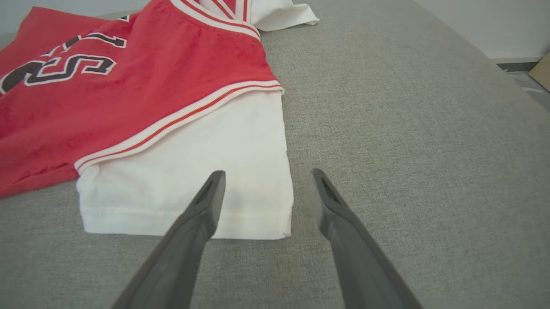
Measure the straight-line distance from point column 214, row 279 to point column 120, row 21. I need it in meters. 0.260
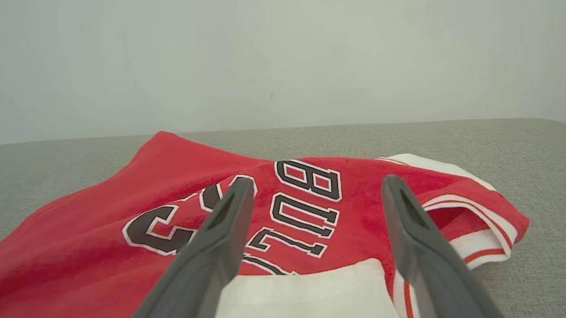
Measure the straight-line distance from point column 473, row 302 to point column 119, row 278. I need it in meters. 0.251
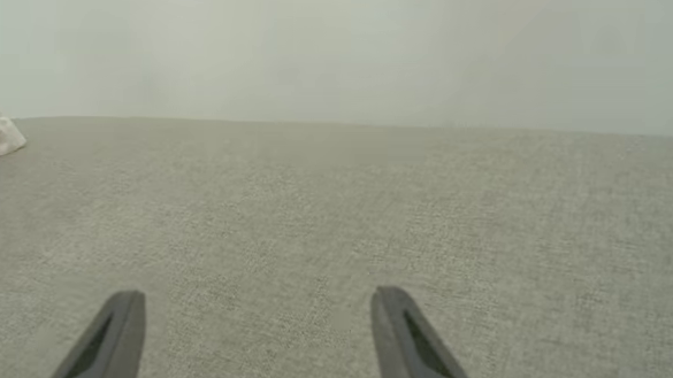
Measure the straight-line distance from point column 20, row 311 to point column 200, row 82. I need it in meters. 0.449
